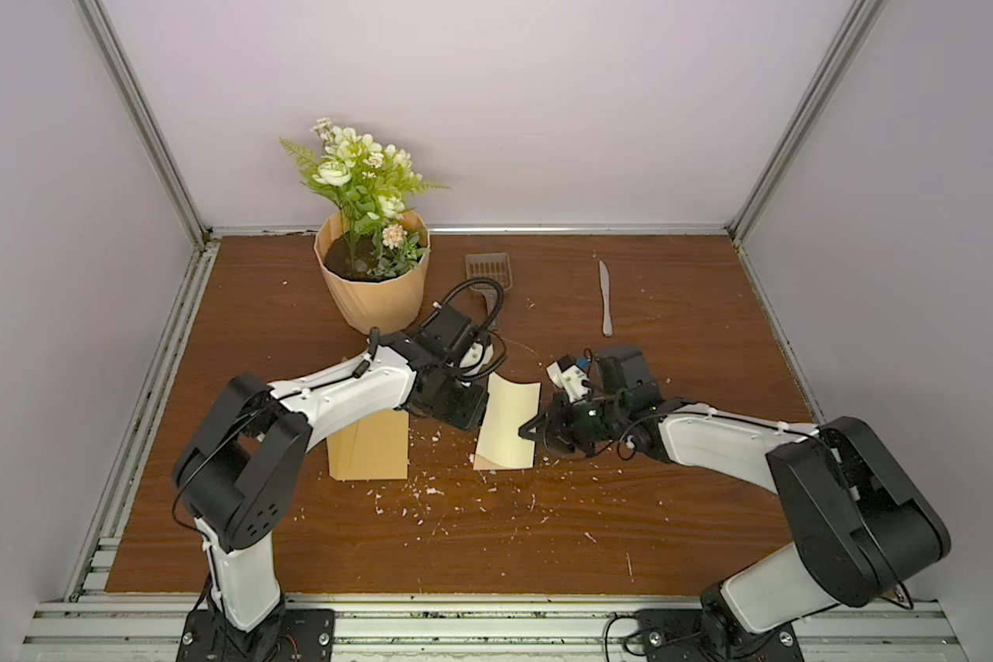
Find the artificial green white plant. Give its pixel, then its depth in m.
(372, 192), 0.878 m
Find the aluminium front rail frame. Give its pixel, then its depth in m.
(379, 640), 0.766 m
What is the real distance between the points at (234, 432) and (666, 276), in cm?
93.4
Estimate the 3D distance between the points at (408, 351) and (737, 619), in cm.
47.4
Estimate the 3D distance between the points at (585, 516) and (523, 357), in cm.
29.2
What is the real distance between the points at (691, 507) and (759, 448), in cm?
39.5
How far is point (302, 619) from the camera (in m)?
0.77
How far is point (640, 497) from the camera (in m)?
0.87
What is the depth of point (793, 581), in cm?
54.0
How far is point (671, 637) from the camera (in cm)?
74.5
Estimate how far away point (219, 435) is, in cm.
49.8
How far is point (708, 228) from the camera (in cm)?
126.9
